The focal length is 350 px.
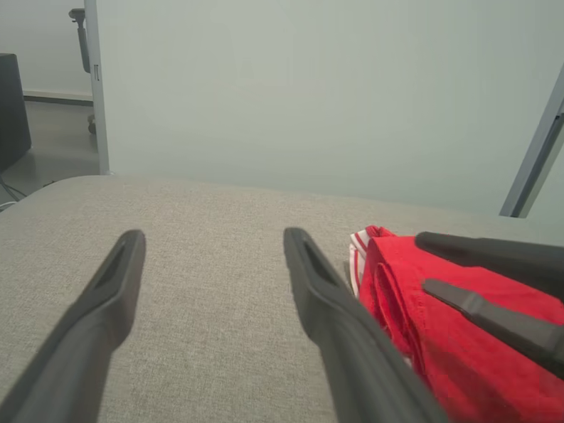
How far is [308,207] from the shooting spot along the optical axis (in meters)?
0.50

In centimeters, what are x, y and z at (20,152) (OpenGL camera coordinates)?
(-135.8, 31.3, -162.4)

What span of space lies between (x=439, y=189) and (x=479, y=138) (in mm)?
132

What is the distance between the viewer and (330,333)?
0.08 metres

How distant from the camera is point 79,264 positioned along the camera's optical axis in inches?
12.49

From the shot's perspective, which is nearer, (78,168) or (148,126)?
(148,126)

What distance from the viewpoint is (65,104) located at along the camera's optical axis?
278.3 centimetres

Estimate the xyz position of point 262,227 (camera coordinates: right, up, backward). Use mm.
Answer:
(-23, -19, -427)

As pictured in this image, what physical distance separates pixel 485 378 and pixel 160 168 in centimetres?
76.3

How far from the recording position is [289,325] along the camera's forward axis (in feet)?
0.96

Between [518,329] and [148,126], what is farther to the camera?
[148,126]

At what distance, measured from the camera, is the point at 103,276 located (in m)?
0.07

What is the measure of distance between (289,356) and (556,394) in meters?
0.17

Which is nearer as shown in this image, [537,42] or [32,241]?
[32,241]

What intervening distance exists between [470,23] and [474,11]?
0.02 meters

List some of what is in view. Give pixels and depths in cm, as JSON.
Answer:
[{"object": "garment", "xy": [448, 340], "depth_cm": 25.1}]

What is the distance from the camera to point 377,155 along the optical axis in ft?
2.74

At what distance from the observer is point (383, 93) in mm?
777
